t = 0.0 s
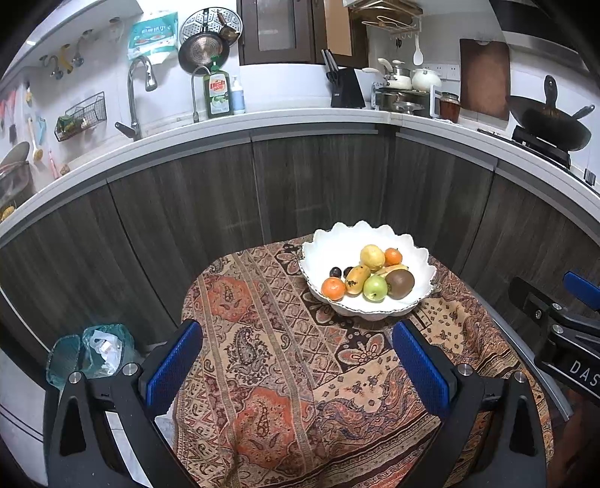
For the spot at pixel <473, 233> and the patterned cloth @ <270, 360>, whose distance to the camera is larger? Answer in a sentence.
Out of the spot at pixel <473, 233> and the patterned cloth @ <270, 360>, the one further from the camera is the spot at pixel <473, 233>.

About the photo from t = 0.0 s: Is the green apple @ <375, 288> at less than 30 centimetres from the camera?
No

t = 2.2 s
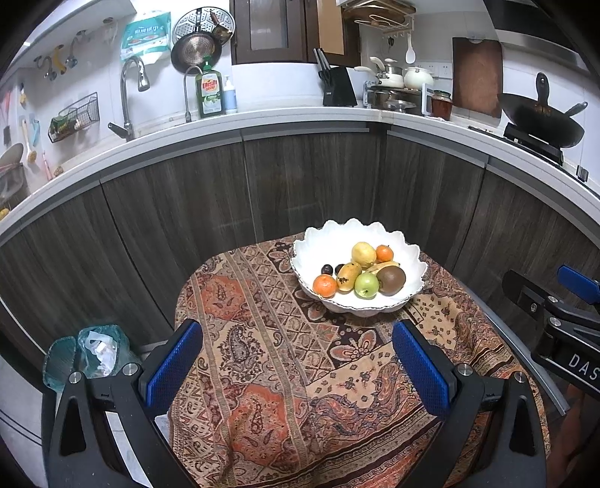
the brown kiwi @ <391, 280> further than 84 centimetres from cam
No

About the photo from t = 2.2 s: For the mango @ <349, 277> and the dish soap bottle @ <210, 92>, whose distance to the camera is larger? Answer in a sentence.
When the mango @ <349, 277> and the dish soap bottle @ <210, 92> are compared by camera distance, the farther is the dish soap bottle.

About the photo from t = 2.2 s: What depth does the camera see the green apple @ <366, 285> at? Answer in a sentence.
From where the picture was taken, the green apple @ <366, 285> is about 42.5 centimetres away.

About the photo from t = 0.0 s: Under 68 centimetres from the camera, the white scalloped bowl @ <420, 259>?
Yes

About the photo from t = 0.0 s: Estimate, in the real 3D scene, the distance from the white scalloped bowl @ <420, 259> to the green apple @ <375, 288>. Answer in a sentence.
The straight-line distance between the white scalloped bowl @ <420, 259> and the green apple @ <375, 288> is 14.5 centimetres.

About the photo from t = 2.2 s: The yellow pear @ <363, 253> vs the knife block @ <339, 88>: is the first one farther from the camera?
No

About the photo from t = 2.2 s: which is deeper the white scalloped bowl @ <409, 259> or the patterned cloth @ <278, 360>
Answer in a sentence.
Seen from the camera, of the white scalloped bowl @ <409, 259> and the patterned cloth @ <278, 360> the further one is the white scalloped bowl.

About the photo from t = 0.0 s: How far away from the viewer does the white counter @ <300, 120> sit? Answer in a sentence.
From the lens, the white counter @ <300, 120> is about 51.8 centimetres away.

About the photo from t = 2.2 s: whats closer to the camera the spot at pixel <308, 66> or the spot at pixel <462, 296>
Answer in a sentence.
Out of the spot at pixel <308, 66> and the spot at pixel <462, 296>, closest to the camera is the spot at pixel <462, 296>.

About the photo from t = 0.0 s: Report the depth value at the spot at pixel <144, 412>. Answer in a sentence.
The camera sees the spot at pixel <144, 412> at a depth of 4.6 centimetres.

